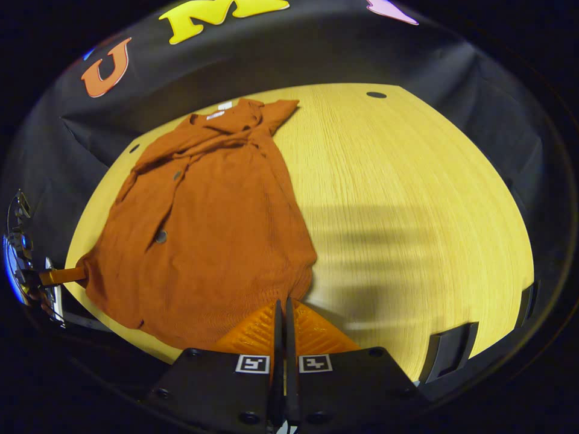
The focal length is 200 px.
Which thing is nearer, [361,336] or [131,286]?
[361,336]

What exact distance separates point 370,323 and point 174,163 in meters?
0.432

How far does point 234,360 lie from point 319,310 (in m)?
0.110

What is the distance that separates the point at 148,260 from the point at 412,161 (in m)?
0.402

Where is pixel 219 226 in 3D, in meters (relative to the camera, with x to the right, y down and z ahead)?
(-0.083, 0.012, 0.221)

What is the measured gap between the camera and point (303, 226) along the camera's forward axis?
0.657 ft

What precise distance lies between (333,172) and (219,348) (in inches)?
9.56

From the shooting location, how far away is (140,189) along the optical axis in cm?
31.0

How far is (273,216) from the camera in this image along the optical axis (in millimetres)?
216

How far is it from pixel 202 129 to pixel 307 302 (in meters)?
0.408

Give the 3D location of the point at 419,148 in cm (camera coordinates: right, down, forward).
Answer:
(21.1, -12.7, 24.3)

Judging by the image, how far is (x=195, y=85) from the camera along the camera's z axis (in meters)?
0.431

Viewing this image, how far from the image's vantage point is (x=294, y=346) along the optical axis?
79mm

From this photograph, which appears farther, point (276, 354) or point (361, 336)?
point (361, 336)

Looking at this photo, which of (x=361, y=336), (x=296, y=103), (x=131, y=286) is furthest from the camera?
(x=296, y=103)

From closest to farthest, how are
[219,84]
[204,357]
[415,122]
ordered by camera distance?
1. [204,357]
2. [415,122]
3. [219,84]

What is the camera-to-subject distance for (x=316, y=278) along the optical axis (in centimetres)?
17.1

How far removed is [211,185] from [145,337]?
10.35 inches

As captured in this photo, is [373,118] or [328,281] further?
[373,118]

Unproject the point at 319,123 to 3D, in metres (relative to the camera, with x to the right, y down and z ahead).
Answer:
(0.058, -0.199, 0.322)

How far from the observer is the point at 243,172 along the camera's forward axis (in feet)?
0.883

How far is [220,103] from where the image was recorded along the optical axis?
527 millimetres

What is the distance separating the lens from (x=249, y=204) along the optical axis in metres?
0.232
